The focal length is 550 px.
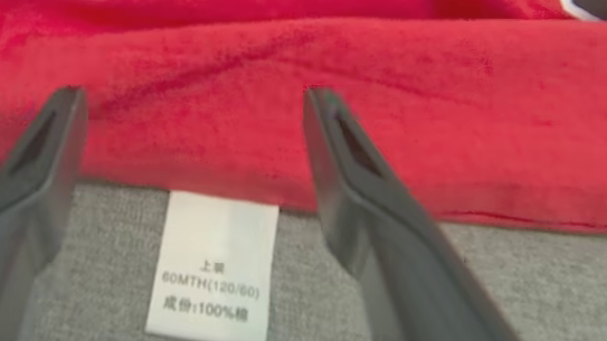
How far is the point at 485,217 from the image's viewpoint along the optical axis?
0.505 ft

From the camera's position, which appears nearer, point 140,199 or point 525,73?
point 140,199

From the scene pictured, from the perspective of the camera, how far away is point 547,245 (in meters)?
0.161

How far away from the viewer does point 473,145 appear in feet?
0.487

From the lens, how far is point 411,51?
0.141 m

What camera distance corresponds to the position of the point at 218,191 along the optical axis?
0.431ft

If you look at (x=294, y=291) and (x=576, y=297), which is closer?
(x=294, y=291)

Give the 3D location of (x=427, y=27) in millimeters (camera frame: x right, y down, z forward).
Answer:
(31, -36, 143)

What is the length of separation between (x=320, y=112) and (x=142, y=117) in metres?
0.044

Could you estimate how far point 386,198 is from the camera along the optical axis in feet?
0.277

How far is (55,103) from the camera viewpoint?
3.47 inches

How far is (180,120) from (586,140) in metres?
0.106

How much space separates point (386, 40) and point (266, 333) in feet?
0.240

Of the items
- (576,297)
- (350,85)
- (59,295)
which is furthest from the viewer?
(576,297)

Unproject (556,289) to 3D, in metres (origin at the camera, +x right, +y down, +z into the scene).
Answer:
(0.060, 0.028, 0.156)

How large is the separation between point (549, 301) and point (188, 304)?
0.292ft

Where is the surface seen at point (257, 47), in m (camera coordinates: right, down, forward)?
(-0.010, -0.028, 0.122)

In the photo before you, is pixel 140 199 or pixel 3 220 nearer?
pixel 3 220

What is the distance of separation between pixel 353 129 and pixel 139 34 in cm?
5.4

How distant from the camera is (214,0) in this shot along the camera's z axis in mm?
125

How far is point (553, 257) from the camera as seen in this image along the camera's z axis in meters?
0.160

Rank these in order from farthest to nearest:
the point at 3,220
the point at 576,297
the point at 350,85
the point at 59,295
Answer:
the point at 576,297 > the point at 350,85 > the point at 59,295 > the point at 3,220
